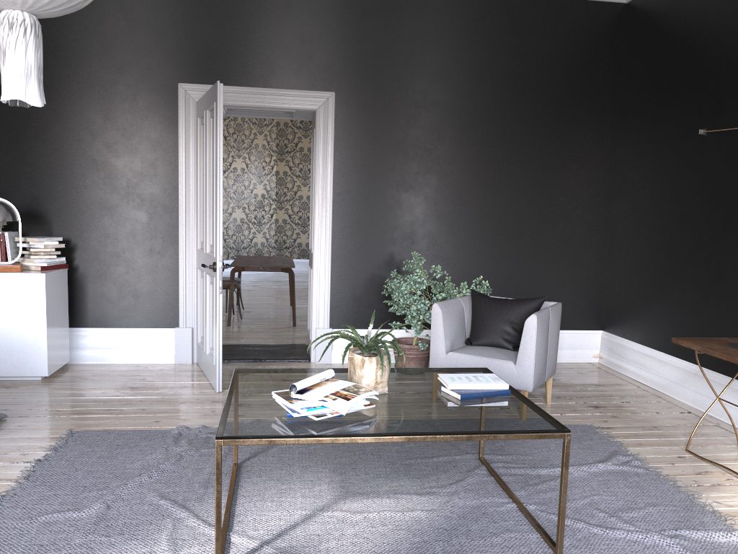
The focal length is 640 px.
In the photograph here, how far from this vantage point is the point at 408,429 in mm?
2608

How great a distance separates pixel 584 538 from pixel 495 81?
4.45 metres

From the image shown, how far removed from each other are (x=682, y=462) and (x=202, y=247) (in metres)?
4.06

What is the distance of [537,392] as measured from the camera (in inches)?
209

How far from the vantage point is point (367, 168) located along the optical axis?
600 cm

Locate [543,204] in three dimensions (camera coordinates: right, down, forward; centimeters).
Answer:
(171, -84, 628)

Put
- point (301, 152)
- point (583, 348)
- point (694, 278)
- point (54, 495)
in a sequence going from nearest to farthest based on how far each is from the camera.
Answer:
point (54, 495) → point (694, 278) → point (583, 348) → point (301, 152)

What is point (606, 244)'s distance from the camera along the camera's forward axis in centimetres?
643

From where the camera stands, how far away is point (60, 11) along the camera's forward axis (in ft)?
9.18

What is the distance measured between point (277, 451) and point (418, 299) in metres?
2.06

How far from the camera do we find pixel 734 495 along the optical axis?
11.2 ft

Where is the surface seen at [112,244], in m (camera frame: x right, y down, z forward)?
(-2.32, -0.41, 5.76)

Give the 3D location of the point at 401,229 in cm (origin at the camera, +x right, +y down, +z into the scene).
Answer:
(31, -57, 611)

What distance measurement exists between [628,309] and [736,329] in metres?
1.45

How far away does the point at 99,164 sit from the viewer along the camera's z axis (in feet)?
18.6

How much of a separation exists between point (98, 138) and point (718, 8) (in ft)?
17.0

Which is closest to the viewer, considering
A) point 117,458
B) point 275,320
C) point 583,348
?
point 117,458

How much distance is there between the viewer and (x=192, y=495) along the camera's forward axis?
3205 millimetres

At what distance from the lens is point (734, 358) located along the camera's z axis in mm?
3508

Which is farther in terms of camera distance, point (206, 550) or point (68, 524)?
point (68, 524)

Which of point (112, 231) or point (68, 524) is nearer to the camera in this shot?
point (68, 524)

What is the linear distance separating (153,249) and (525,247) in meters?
3.53

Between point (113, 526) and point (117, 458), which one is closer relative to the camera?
point (113, 526)
